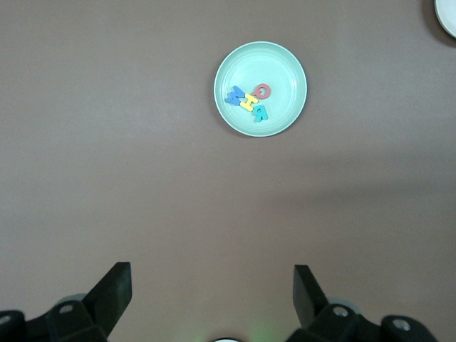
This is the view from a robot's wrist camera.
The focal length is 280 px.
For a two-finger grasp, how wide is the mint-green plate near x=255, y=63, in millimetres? 199 millimetres.
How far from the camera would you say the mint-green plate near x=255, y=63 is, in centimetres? 60.1 centimetres.
